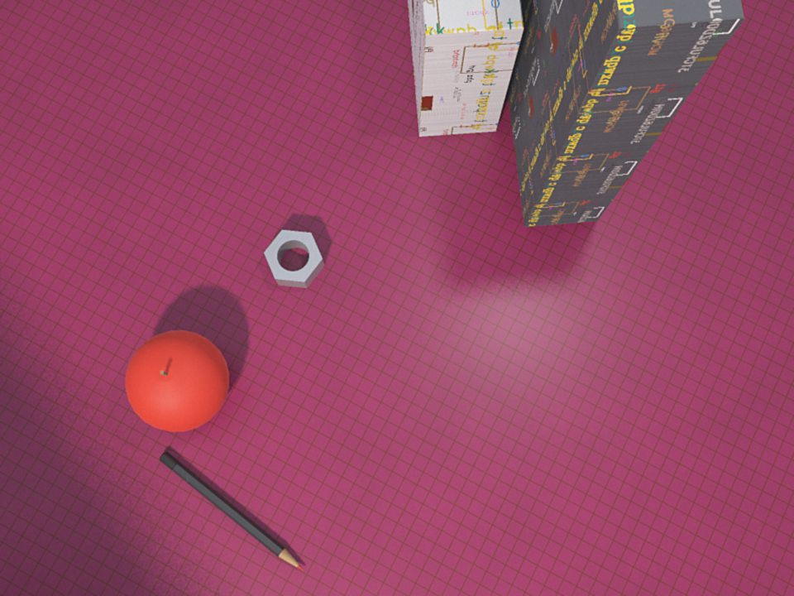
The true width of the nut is 0.038 m.
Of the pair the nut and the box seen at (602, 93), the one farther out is the nut.
